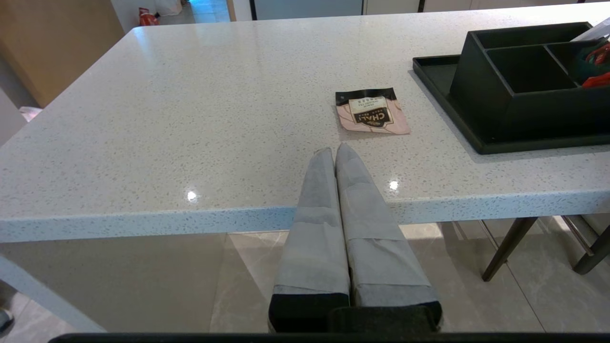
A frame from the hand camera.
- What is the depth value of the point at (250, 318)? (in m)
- About 1.116 m.
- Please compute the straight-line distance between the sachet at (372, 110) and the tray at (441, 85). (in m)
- roughly 0.128 m
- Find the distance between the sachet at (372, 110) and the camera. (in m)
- That's 0.426 m.
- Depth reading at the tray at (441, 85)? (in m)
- Depth: 0.464 m.
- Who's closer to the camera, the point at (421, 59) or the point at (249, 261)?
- Closer: the point at (421, 59)
